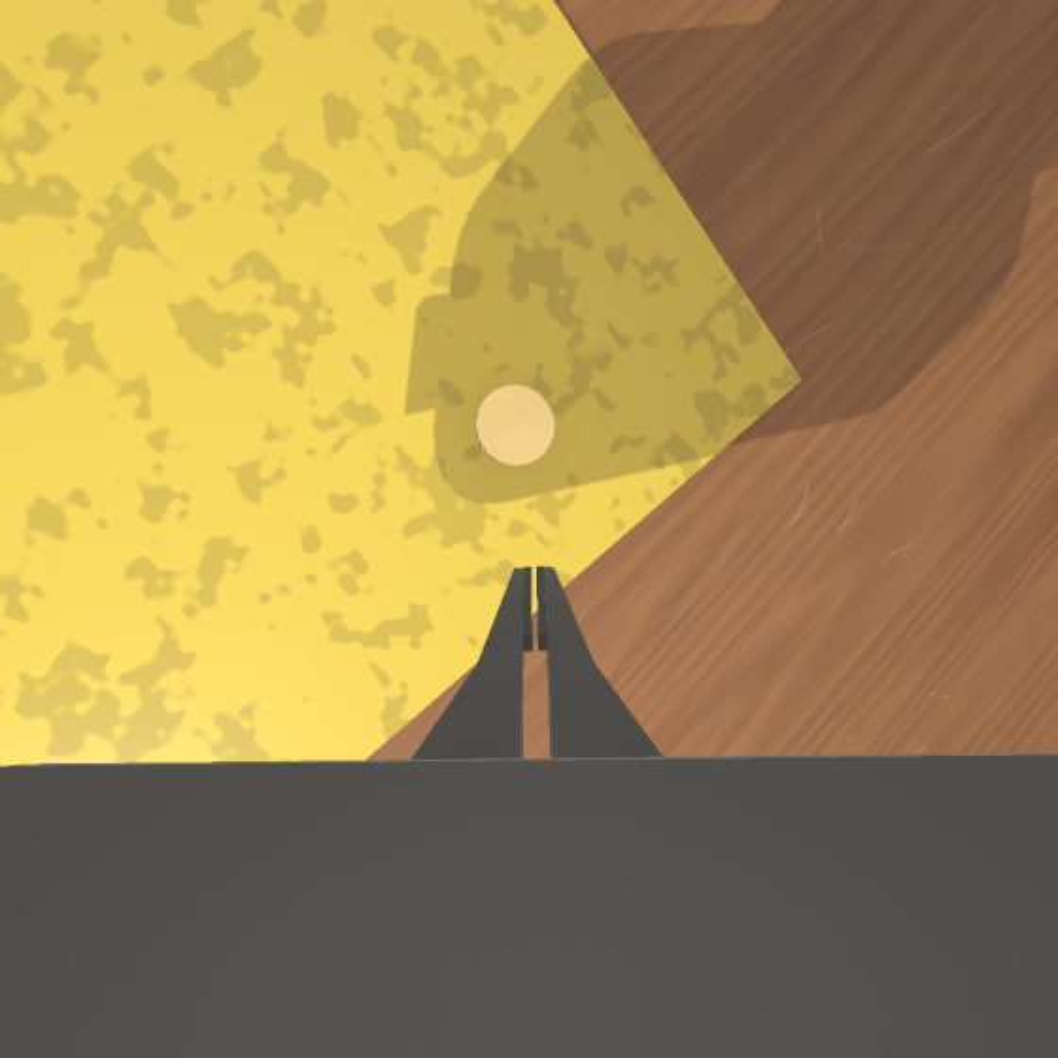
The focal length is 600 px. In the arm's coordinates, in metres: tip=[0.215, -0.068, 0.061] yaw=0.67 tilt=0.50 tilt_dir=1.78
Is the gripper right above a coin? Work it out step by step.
Coin: pixel (514, 426)
Spot straight below the gripper: (504, 560)
Gap right in the picture ≈ 0.003 m
Gap up in the picture ≈ 0.035 m
Picture right, in the arm's axes = (cos(yaw), sin(yaw)) = (cos(0.67), sin(0.67)) = (0.784, 0.621)
Picture up, in the arm's axes = (-sin(yaw), cos(yaw)) = (-0.621, 0.784)
Move = gap right × picture right + gap up × picture up = 0.003 × (0.784, 0.621) + 0.035 × (-0.621, 0.784) = (-0.019, 0.029) m
Goal = tip + move = (0.215, -0.068) + (-0.019, 0.029) = (0.196, -0.039) m
Length of the move = √((-0.019)² + 0.029²) = 0.035 m
Lined up (within 0.02 m)? 0.035 ≥ 0.02, so no
